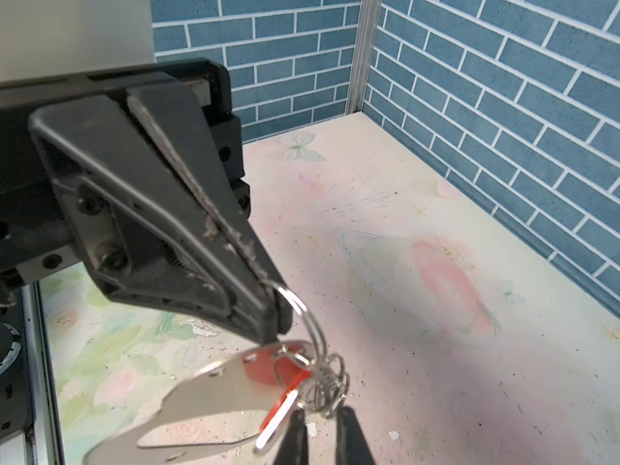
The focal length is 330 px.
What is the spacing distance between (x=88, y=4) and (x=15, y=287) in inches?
3.29

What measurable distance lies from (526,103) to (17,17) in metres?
0.639

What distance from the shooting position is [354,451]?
75mm

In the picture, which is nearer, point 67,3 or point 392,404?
point 67,3

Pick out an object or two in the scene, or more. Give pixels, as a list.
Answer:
- keyring (195, 401)
- thin silver ring (290, 300)

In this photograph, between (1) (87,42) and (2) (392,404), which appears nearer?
(1) (87,42)

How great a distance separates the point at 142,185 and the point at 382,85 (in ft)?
2.663

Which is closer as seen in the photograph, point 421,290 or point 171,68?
point 171,68

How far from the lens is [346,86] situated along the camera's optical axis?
0.855m

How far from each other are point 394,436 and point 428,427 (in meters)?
0.043

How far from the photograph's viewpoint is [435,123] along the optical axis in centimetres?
70.5

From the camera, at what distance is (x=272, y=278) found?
80mm

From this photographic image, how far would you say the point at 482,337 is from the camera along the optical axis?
0.464m

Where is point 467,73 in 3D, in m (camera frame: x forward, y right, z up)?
(0.607, 0.290, 0.272)

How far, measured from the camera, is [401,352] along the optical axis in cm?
43.9

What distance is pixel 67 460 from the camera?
342 mm

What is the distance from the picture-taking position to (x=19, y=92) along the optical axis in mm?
91

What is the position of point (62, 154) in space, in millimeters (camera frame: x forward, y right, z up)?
(90, -66, 19)
